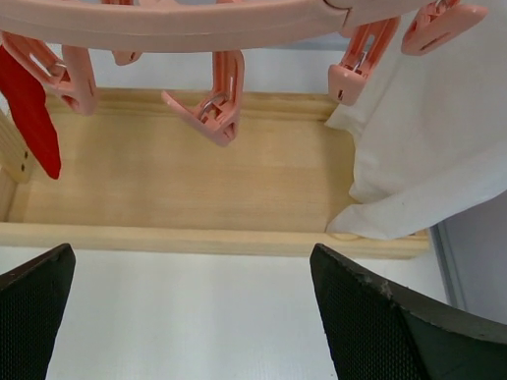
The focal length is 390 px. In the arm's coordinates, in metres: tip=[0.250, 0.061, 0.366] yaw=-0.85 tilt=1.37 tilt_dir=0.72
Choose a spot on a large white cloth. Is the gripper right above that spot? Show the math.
Large white cloth: pixel (430, 124)
Spot straight below the gripper: (195, 354)
Gap right in the picture ~ 0.246 m
Gap up in the picture ~ 0.206 m
Picture right, in the arm's axes = (cos(yaw), sin(yaw)) = (cos(-0.85), sin(-0.85)) = (0.660, -0.751)
Picture up, in the arm's axes = (-sin(yaw), cos(yaw)) = (0.751, 0.660)
Move = gap right * picture right + gap up * picture up = 0.246 * (0.660, -0.751) + 0.206 * (0.751, 0.660) = (0.317, -0.049) m
Goal = tip + move = (0.250, 0.061) + (0.317, -0.049) = (0.567, 0.012) m
Distance to move = sqrt(0.317**2 + (-0.049)**2) = 0.321 m
Lined up (within 0.02 m)? 0.321 >= 0.02, so no
